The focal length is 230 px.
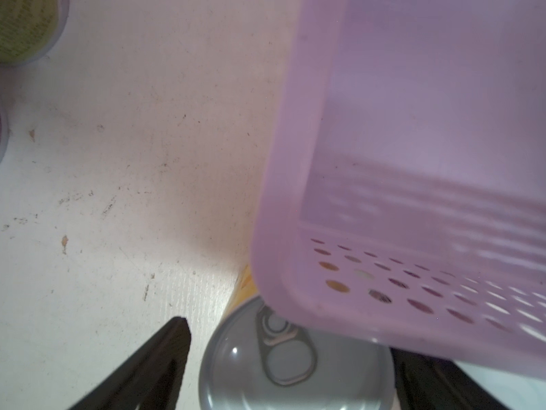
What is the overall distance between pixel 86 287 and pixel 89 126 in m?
0.093

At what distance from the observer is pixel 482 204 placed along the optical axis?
0.138m

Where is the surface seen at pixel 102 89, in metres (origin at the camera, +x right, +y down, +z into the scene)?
(-0.099, -0.063, 0.139)

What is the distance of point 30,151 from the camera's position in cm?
14.4

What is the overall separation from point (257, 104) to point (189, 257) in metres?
0.098

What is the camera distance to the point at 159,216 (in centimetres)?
14.6

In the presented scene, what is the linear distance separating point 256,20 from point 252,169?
81 mm

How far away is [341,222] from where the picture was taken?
5.57 inches

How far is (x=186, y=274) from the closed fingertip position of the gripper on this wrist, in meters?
0.081

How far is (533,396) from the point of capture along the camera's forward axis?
0.152 meters

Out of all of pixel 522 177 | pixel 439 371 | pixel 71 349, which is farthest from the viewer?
pixel 71 349

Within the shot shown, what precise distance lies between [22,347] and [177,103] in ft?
0.578

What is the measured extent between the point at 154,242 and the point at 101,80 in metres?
0.094

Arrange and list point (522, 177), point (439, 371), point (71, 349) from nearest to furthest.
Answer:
point (439, 371) < point (522, 177) < point (71, 349)

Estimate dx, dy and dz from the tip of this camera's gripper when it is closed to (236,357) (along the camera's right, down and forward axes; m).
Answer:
(-0.020, 0.008, -0.002)

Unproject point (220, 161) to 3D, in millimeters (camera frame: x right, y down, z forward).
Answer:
(-32, -25, 142)

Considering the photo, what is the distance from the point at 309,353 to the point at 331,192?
0.268 feet

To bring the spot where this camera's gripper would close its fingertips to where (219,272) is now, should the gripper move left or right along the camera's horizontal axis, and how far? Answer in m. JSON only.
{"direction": "left", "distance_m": 0.040}

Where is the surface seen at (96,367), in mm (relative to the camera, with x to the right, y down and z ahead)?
(-114, 99, 157)

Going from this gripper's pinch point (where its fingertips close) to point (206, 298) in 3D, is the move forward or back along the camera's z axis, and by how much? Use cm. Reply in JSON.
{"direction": "forward", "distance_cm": 5.5}

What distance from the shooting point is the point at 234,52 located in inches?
5.31

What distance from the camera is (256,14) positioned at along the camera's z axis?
0.132 m

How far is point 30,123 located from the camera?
0.143m

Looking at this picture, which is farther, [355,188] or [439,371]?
[355,188]

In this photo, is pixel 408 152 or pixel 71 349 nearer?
pixel 408 152

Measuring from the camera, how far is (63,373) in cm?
15.8

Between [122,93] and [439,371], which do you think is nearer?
[439,371]
